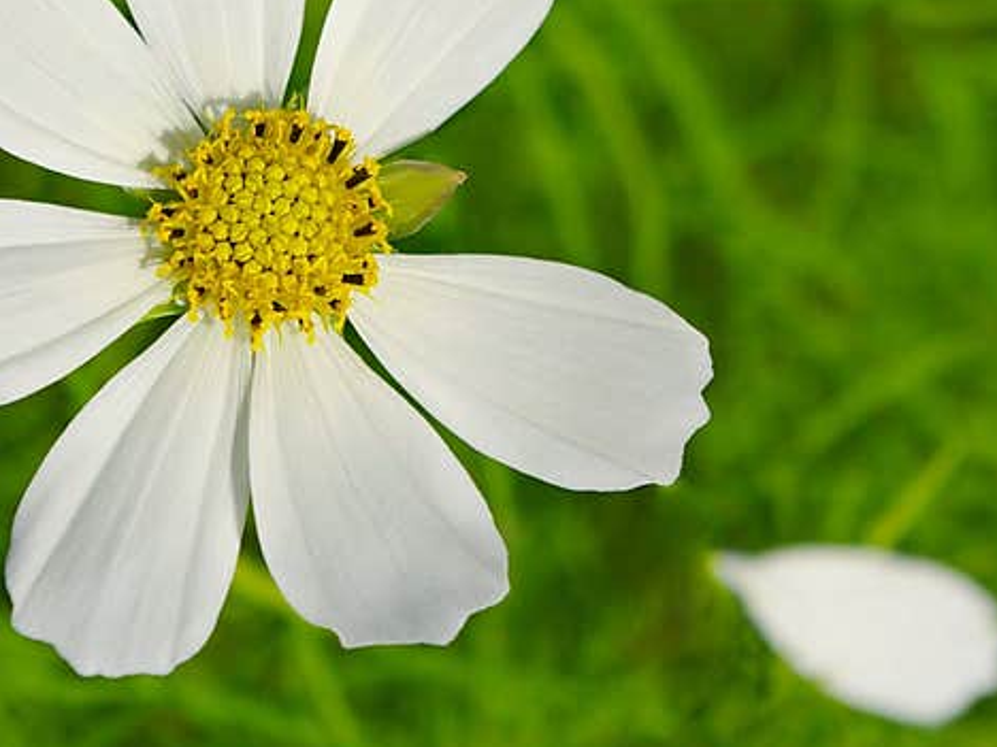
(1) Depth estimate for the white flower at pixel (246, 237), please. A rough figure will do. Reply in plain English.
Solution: The camera is 19cm from the white flower at pixel (246, 237).
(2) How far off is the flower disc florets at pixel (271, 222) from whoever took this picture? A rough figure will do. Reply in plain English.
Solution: 19cm or so.
